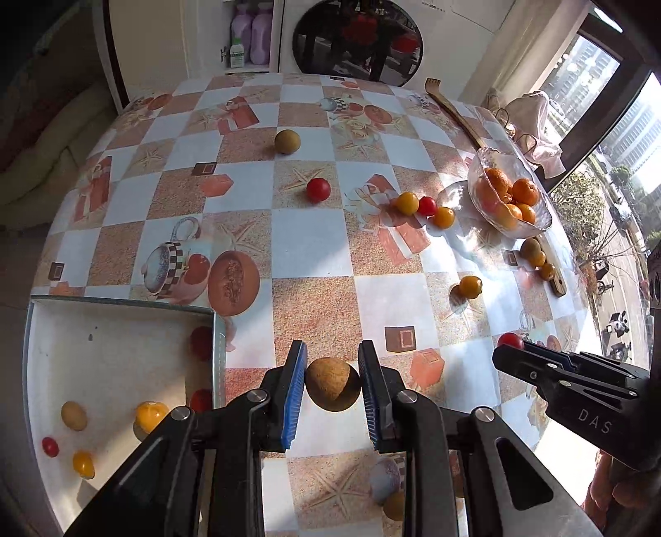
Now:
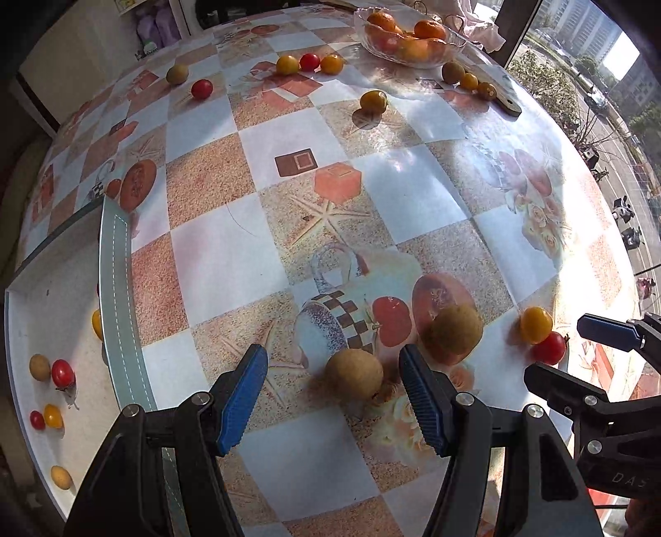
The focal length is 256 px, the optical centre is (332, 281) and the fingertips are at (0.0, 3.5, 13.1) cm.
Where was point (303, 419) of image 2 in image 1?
[356, 523]
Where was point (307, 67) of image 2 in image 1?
[423, 211]
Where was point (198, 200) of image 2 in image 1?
[309, 347]
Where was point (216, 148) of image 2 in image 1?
[331, 289]
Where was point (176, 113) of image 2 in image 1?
[282, 202]
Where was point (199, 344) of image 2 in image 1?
[292, 471]
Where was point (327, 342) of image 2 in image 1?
[389, 483]
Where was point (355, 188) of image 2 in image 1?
[437, 376]
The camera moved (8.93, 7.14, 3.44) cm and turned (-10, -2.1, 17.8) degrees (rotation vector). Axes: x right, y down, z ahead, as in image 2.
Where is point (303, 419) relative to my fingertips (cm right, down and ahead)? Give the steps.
Same point in image 1: (356, 523)
Lens distortion: too large to triangulate
Estimated depth ≈ 11.9 cm
Right of the camera ≈ -1.5 cm
Down from the camera ≈ 7.2 cm
From the fingertips = (right, down, depth) − fingertips = (-1.5, 7.2, 11.9) − (0.0, 3.5, 13.1) = (-1.5, 3.7, -1.2) cm
Between the fingers? no
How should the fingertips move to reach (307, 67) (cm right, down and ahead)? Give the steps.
Same point in image 1: (423, 211)
Lens distortion: too large to triangulate
Estimated depth ≈ 17.7 cm
Right of the camera ≈ -2.3 cm
Down from the camera ≈ -20.2 cm
From the fingertips = (right, down, depth) − fingertips = (-2.3, -20.2, 17.7) − (0.0, 3.5, 13.1) = (-2.3, -23.7, 4.6) cm
Between the fingers? no
